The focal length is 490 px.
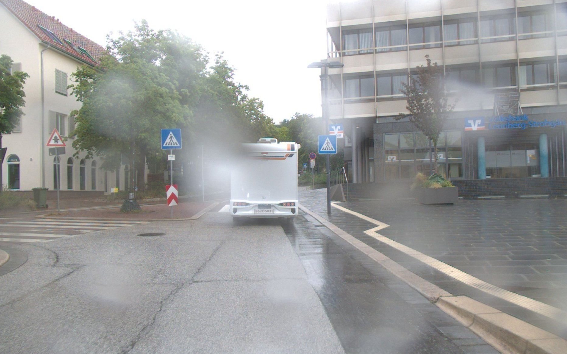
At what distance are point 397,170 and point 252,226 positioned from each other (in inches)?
764

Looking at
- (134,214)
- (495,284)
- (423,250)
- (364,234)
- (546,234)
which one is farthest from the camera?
(134,214)

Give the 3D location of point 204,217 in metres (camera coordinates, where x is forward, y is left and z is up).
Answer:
(19.39, 3.10, -1.50)

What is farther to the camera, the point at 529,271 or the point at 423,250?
the point at 423,250

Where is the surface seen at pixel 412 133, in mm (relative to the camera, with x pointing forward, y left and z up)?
(32690, -8611, 2770)

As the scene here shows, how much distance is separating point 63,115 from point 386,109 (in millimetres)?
24300

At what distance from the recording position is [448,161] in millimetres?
32087

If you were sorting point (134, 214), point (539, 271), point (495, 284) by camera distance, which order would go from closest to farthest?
point (495, 284)
point (539, 271)
point (134, 214)

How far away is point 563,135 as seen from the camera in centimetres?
3073

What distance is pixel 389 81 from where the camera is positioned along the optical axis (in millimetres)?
41184

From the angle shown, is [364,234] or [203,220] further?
[203,220]

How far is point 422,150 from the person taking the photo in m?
35.7

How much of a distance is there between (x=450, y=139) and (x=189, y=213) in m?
19.0

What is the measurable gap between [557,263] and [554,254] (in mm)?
881

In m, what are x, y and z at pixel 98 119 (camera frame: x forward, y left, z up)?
(19.93, 7.46, 2.21)

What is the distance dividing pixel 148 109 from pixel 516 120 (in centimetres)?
2260

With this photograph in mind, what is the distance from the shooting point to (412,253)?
9483 millimetres

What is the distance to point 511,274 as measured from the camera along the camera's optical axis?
23.7ft

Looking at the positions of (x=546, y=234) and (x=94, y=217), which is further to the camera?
(x=94, y=217)

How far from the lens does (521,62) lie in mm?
35841

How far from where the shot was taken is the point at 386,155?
1305 inches

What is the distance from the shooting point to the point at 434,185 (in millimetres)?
22146

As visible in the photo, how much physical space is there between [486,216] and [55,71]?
104 feet
